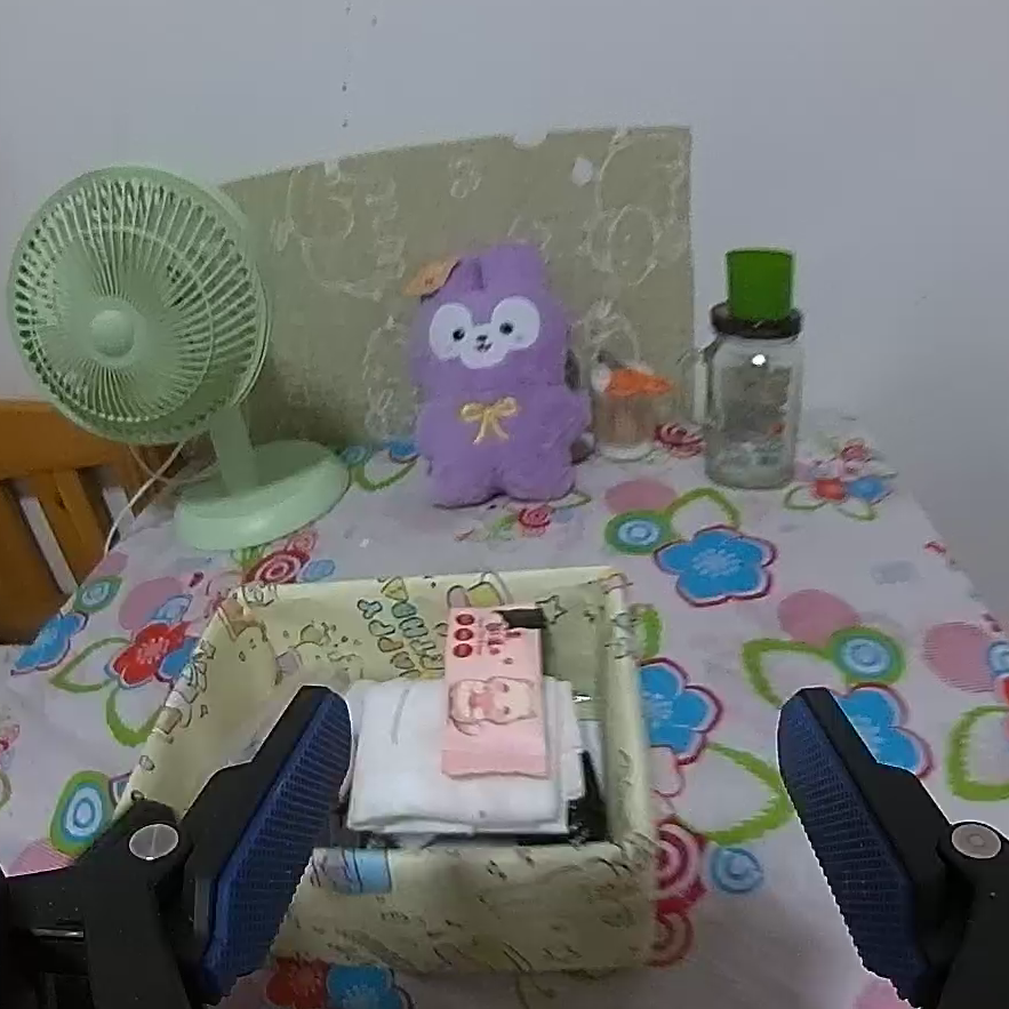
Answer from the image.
Question: If a portrait-mode effect kept the foreground crisp and blurred the background, which of the pink pack or the purple plush toy would end up blurrier?
1) the purple plush toy 2) the pink pack
Answer: 1

Question: To get the purple plush toy sharp after focusing on the pink pack, would the focus have to move farther out?
1) no 2) yes
Answer: 2

Question: Which word should not go in the gap of 'in real life, the pink pack is ___ than the purple plush toy', bigger or smaller?
1) smaller 2) bigger
Answer: 2

Question: Photographed from the same distance, which would take up fewer pixels in the image, the pink pack or the purple plush toy?
1) the pink pack 2) the purple plush toy
Answer: 1

